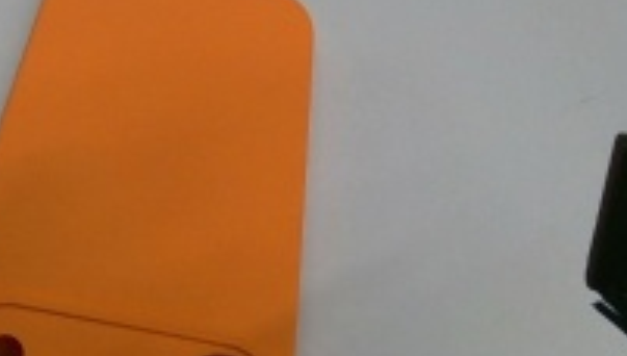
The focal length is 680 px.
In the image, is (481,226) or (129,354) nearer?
(129,354)

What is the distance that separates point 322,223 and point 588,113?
0.350 feet

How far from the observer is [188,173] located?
160 millimetres

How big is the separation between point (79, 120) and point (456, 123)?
11.3 cm

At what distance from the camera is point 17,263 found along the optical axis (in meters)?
0.136

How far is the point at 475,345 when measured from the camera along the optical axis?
0.180m

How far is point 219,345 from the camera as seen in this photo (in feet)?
0.468

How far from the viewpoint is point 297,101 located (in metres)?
0.182

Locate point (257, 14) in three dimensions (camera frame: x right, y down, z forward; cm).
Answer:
(-1.6, -4.7, 19.1)

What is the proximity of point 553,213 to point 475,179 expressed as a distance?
0.082 ft

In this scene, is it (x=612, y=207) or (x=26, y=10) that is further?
(x=26, y=10)

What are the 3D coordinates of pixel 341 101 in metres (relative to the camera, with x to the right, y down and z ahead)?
(0.007, -0.023, 0.201)

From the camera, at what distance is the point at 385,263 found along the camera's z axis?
0.181 m

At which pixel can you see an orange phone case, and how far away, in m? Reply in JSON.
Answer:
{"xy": [141, 251], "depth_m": 0.147}

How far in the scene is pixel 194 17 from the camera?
0.600ft

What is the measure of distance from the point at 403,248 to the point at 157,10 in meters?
0.092

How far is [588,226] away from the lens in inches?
8.30

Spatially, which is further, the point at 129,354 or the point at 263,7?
the point at 263,7
